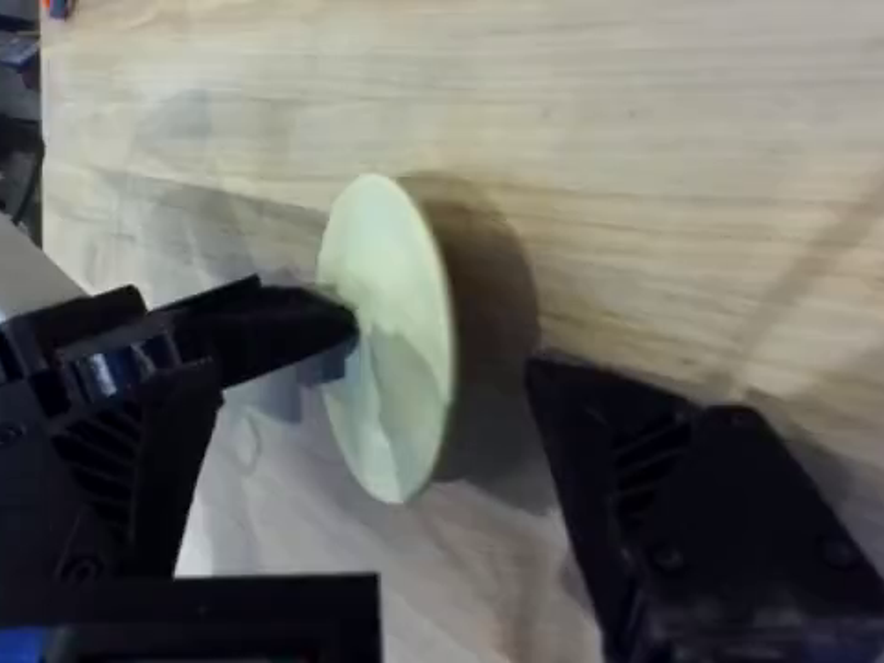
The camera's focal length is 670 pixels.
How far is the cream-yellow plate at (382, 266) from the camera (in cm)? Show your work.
Real size: about 10.8 cm
Edge pixels: (378, 176), (399, 502)
Apparent size = sqrt((399 - 378)^2 + (502 - 176)^2) = 327 px
Distance from the camera = focal length * real size / apparent size = 670 * 10.8 / 327 = 22.1 cm
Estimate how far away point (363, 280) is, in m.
0.251
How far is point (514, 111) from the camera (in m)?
0.212
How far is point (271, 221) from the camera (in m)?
0.322
